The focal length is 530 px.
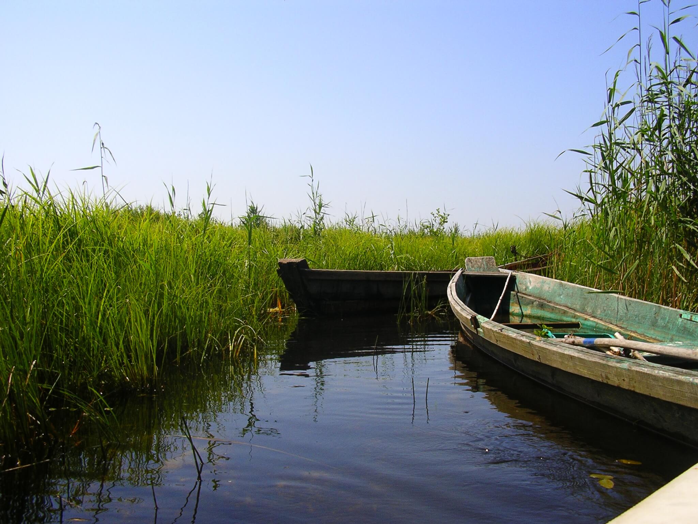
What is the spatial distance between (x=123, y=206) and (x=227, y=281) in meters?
1.29

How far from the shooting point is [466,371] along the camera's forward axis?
4828 mm

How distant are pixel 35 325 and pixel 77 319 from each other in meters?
0.62

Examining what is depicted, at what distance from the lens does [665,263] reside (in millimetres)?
4543

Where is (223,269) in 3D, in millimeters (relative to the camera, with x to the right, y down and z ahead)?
(-1257, 77, 5355)

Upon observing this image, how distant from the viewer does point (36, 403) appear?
256cm

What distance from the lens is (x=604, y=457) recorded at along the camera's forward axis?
284 cm

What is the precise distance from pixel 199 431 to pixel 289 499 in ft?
3.31

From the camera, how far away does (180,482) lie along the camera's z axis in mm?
2504

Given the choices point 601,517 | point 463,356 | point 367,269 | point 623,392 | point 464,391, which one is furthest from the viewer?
point 367,269

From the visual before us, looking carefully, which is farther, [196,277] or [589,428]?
[196,277]

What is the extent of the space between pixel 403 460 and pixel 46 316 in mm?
2129

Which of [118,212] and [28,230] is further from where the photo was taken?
[118,212]

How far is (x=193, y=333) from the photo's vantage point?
4484 mm

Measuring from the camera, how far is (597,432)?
3201mm

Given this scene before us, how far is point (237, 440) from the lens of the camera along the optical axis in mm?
3053

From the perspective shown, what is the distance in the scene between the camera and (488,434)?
320cm

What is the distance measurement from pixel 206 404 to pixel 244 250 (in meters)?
2.98

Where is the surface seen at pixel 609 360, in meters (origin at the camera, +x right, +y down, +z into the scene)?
(1.45, 0.55, 2.97)

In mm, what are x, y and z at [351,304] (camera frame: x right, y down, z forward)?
(38, 626, 7934)

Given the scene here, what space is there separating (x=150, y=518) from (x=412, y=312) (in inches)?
219

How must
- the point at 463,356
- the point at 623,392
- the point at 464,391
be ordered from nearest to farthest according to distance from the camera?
the point at 623,392 → the point at 464,391 → the point at 463,356

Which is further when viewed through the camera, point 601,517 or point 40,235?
point 40,235
